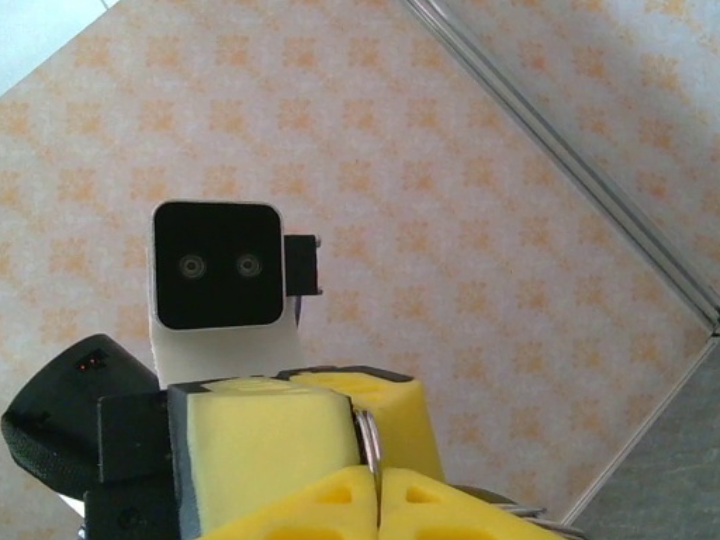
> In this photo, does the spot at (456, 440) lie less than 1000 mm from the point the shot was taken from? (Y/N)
Y
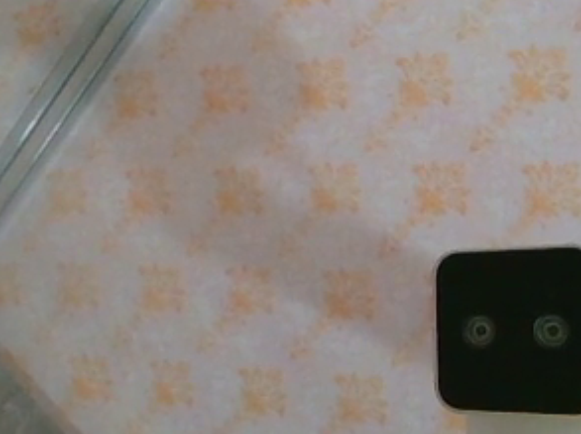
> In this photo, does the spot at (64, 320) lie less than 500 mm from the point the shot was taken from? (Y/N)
N
